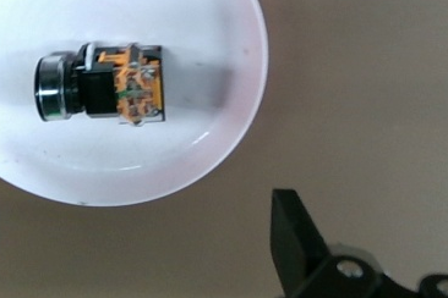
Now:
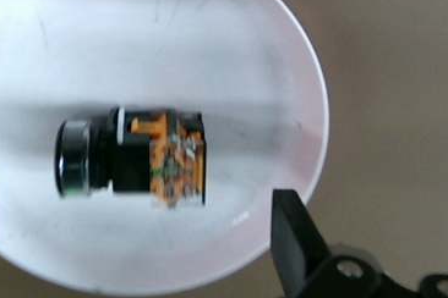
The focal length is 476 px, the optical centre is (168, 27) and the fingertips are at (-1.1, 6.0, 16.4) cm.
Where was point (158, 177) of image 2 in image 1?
[123, 98]
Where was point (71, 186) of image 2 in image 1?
[50, 110]
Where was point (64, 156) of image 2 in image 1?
[42, 85]
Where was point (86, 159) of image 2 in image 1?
[61, 87]
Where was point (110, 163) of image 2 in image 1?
[82, 90]
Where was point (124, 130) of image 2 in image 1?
[92, 60]
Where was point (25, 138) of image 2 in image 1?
[11, 74]
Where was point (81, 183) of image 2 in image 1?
[58, 108]
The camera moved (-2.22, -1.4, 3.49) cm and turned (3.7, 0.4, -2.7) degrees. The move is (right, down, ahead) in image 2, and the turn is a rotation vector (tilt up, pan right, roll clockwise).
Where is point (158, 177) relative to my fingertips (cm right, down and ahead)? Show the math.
Same point in image 1: (123, 98)
Lens distortion: small
With the camera's turn undone = (123, 98) rotated by (-3.7, -0.4, 2.7) degrees = (115, 128)
Shift in y = 128 - 177 = -49 px
Pixels from centre = 128 - 27 = 101 px
Depth = (focal length * move down - pixels from centre * move ahead) / shift = (476 * (-1.4) - 101 * 3.49) / (-49) = (-666.4 - 352.49) / (-49) = -1018.89 / (-49) = 20.8 cm
Right of the camera = (x - centre x) * depth / focal length = (158 - 168) * 20.8 / 476 = -0.4 cm
Down from the camera = (y - centre y) * depth / focal length = (177 - 27) * 20.8 / 476 = 6.6 cm
From the fingertips = (right, down, depth) - fingertips = (-0.4, 6.6, 20.8) - (-1.1, 6.0, 16.4) = (0.7, 0.6, 4.4) cm
Would closing now pinch that exact spot? no
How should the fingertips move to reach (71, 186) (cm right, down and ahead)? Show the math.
Same point in image 1: (50, 110)
Lens distortion: small
With the camera's turn undone = (50, 110) rotated by (-3.7, -0.4, 2.7) degrees = (40, 136)
Shift in y = 136 - 186 = -50 px
Pixels from centre = 136 - 27 = 109 px
Depth = (focal length * move down - pixels from centre * move ahead) / shift = (476 * (-1.4) - 109 * 3.49) / (-50) = (-666.4 - 380.41) / (-50) = -1046.81 / (-50) = 20.9 cm
Right of the camera = (x - centre x) * depth / focal length = (71 - 168) * 20.9 / 476 = -4.3 cm
Down from the camera = (y - centre y) * depth / focal length = (186 - 27) * 20.9 / 476 = 7.0 cm
From the fingertips = (right, down, depth) - fingertips = (-4.3, 7.0, 20.9) - (-1.1, 6.0, 16.4) = (-3.2, 1.0, 4.5) cm
Would closing now pinch that exact spot? no
